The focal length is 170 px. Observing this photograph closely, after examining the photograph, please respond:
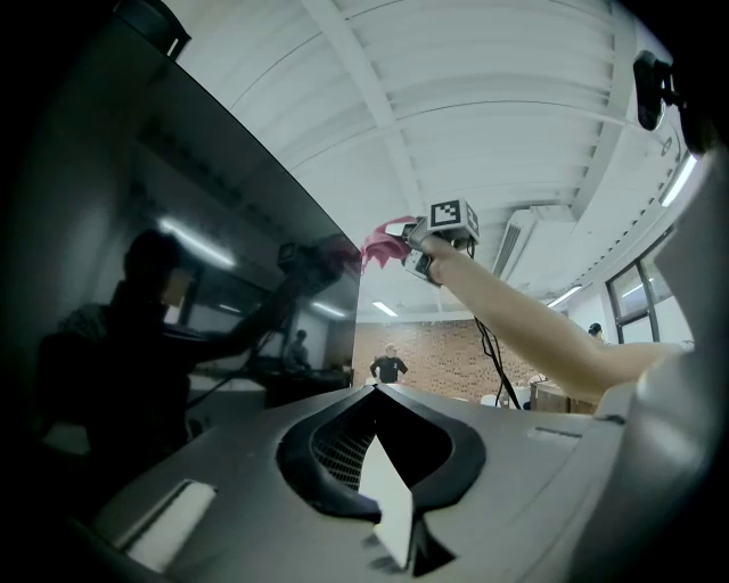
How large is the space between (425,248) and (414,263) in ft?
0.121

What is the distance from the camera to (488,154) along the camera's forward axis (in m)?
0.954

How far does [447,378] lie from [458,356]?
60.9 centimetres

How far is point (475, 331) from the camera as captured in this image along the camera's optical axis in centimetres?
394.9

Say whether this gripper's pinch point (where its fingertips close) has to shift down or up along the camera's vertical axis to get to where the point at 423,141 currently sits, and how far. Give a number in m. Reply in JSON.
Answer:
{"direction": "up", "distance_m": 1.183}

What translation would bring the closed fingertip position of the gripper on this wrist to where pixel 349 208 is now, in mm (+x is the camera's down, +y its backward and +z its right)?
(-961, -1602, -214)

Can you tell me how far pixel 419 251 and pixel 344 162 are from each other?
1.393 m

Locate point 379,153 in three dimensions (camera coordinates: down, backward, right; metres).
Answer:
(-1.107, -1.125, 0.088)

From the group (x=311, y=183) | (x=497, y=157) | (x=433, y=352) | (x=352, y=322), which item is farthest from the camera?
(x=433, y=352)

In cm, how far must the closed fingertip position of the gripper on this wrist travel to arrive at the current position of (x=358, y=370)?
516.1

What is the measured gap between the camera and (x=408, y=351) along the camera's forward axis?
14.654ft

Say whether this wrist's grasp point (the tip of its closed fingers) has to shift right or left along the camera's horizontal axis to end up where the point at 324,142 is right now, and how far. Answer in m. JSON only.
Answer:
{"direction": "left", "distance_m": 0.351}

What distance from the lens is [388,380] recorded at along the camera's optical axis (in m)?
2.968

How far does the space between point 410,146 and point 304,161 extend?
2.852 feet

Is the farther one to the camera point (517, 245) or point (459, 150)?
point (517, 245)

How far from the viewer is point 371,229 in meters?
1.991

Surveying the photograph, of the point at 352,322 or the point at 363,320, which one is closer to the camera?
the point at 352,322

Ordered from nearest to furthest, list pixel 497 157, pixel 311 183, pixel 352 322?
1. pixel 352 322
2. pixel 497 157
3. pixel 311 183

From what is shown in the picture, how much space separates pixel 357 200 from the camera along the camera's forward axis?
1.607 m

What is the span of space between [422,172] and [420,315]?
3943 mm

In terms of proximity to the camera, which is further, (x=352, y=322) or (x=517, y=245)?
(x=517, y=245)

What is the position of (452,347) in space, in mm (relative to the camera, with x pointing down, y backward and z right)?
(1370, -4042, 2146)

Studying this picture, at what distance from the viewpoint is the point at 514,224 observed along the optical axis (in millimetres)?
1289

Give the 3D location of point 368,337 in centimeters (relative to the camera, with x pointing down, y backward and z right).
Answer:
(130.7, -508.8, -0.1)

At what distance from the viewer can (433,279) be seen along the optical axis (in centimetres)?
30.0

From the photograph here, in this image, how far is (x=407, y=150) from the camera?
3.553 ft

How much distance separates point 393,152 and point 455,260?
1.244m
